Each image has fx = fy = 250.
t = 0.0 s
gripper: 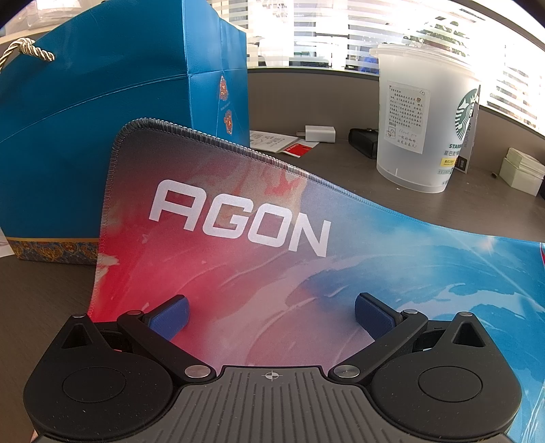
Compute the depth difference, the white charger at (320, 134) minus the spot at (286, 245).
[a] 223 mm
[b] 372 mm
[a]

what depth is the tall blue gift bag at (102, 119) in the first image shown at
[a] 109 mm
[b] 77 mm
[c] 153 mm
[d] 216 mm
[a]

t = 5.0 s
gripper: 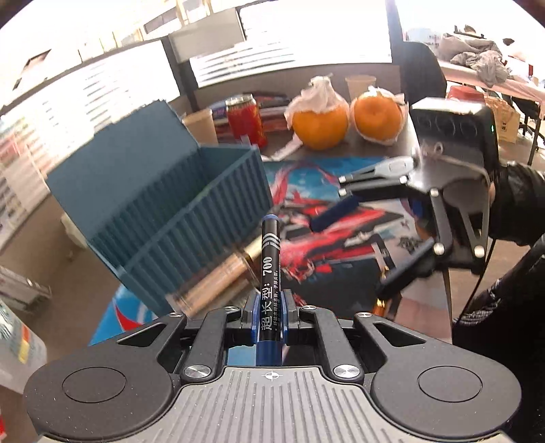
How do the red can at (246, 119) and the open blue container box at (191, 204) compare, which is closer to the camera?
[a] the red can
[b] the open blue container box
[b]

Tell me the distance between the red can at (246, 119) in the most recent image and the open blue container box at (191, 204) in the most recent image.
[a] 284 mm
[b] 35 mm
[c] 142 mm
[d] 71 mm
[a]

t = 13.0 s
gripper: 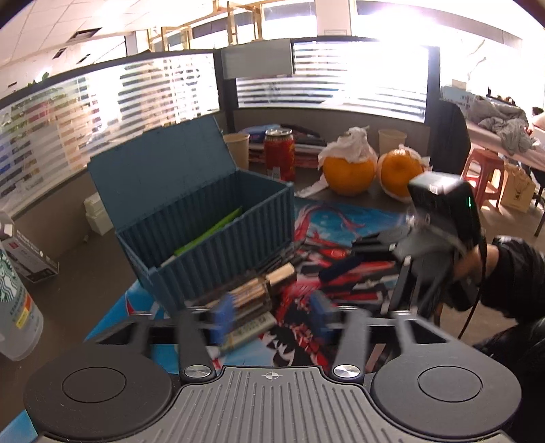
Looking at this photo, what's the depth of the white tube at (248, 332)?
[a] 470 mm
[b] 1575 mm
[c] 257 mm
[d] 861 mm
[c]

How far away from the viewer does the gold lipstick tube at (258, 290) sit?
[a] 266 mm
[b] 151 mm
[a]

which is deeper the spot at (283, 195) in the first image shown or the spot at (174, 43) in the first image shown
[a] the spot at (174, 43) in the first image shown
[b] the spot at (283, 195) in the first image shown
[b]

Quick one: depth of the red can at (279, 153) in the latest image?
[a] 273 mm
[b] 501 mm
[b]

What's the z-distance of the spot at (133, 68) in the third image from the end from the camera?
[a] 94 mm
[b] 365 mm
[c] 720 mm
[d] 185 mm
[a]

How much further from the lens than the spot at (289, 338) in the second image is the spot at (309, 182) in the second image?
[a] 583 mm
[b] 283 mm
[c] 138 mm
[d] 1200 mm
[b]

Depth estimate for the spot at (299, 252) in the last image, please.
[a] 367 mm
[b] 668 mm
[a]

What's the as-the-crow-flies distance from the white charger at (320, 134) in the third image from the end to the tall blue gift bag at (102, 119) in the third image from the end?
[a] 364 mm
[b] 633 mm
[a]

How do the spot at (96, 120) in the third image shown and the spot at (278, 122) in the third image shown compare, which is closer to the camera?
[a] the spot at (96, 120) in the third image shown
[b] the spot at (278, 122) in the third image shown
[a]

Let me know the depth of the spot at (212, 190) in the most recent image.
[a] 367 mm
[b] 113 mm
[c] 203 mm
[a]

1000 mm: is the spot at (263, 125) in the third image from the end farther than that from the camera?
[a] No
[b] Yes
[a]

